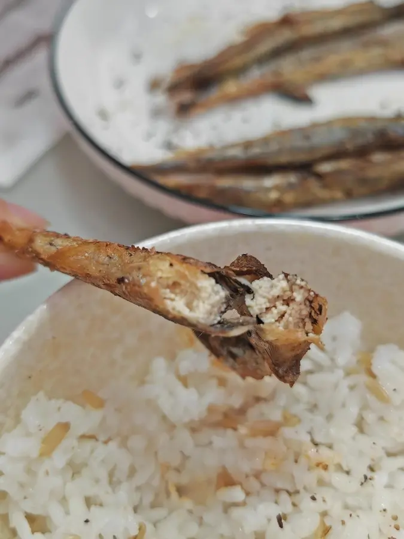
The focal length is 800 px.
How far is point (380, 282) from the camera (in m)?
0.215
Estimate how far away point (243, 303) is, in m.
0.170
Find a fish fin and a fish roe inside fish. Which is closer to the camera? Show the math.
Fish fin: pixel (295, 93), depth ≈ 36.9 cm
Fish roe inside fish: pixel (282, 302), depth ≈ 17.1 cm
Comparison: 17.1 < 36.9
Closer to the camera: fish roe inside fish
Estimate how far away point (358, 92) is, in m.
0.377
